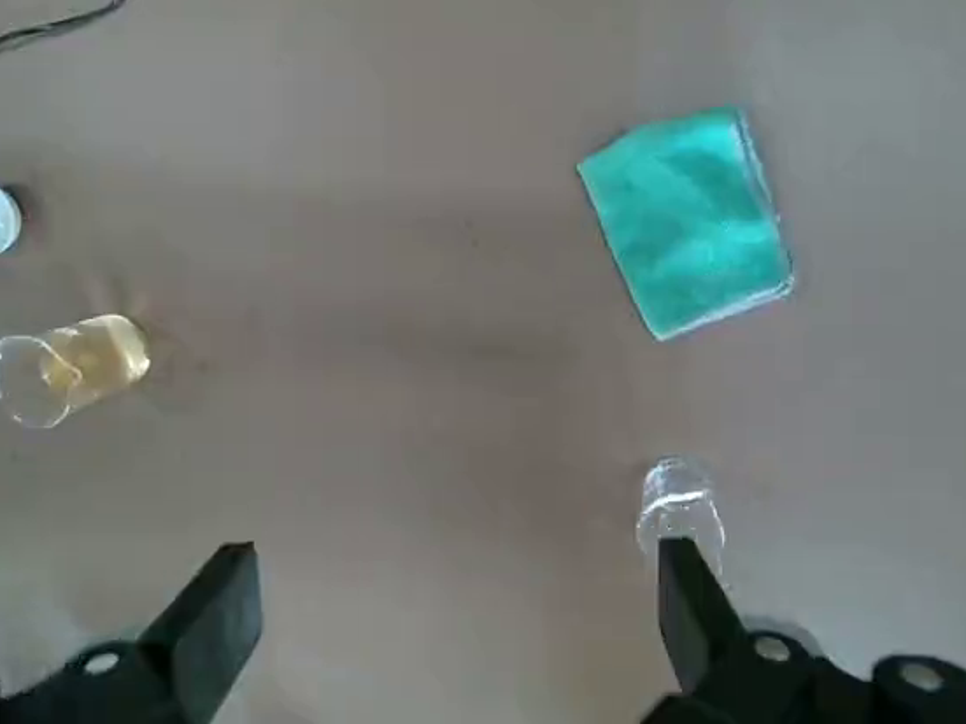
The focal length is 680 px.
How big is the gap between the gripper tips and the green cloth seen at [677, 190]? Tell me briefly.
Around 369 millimetres to the green cloth seen at [677, 190].
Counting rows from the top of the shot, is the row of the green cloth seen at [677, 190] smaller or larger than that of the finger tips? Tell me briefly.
The row number is smaller for the green cloth seen at [677, 190].
